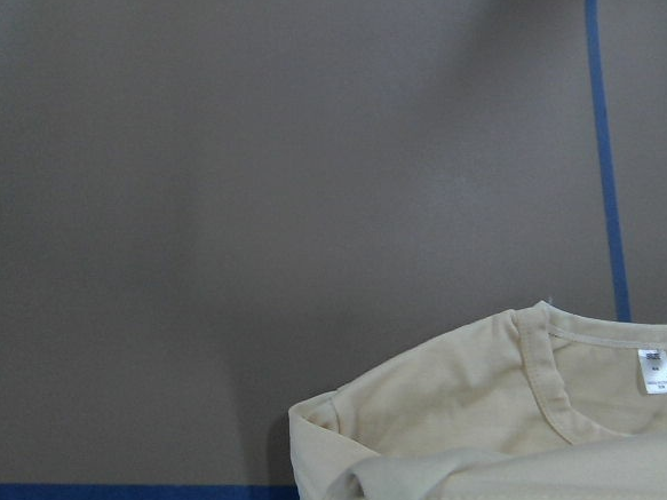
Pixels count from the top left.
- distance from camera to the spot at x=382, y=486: 16.8 cm.
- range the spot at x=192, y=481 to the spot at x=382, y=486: 12.1 cm.
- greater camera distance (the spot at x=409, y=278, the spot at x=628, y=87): The spot at x=628, y=87.
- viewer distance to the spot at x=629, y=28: 38.4 cm.
